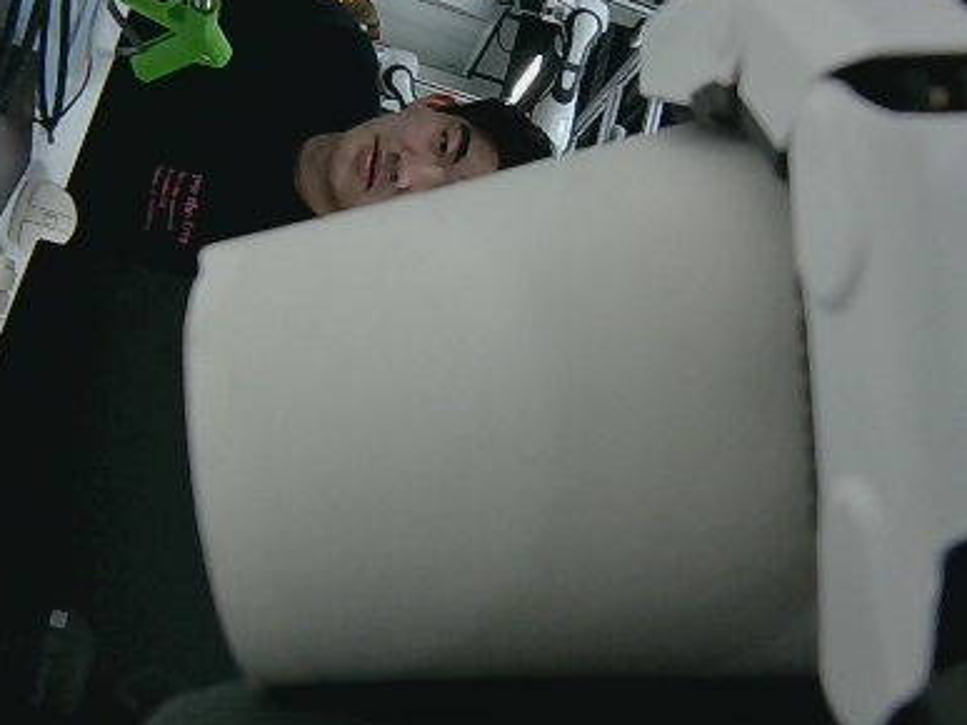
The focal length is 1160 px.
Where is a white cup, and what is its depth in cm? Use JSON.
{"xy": [490, 416], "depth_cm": 10.9}
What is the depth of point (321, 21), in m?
1.373
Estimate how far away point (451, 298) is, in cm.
11.5
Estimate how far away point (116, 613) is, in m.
0.562
